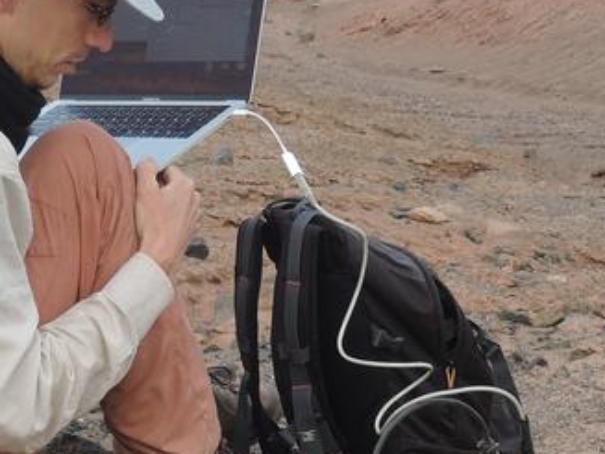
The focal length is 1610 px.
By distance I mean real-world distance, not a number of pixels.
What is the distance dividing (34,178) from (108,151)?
0.18m

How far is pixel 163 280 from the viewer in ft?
10.4

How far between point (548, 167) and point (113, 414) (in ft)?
25.7

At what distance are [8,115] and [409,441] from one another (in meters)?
1.26

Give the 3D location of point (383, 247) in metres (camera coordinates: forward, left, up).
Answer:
(3.79, -0.19, -0.05)

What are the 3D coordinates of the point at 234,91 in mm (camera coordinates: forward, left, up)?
(4022, 170, 333)

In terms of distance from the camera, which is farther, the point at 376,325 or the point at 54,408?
the point at 376,325

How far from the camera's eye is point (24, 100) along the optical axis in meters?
3.01

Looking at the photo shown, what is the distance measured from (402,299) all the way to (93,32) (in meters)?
1.07

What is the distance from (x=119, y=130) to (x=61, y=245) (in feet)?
3.17

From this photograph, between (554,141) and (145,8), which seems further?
(554,141)

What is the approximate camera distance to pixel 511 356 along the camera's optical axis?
5.73m

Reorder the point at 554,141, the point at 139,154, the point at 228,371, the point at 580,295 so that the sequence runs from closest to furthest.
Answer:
the point at 139,154, the point at 228,371, the point at 580,295, the point at 554,141

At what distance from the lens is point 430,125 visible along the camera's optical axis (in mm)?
12318

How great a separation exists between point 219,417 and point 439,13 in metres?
15.8

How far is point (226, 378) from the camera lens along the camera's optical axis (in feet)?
15.6

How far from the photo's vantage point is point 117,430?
3.48 metres

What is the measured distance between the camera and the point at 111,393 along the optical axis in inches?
134

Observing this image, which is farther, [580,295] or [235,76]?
[580,295]

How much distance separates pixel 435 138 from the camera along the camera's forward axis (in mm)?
11206

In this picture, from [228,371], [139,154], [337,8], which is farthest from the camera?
[337,8]

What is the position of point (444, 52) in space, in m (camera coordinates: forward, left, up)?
(18.08, -1.57, 1.92)

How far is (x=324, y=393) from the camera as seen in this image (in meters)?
3.78
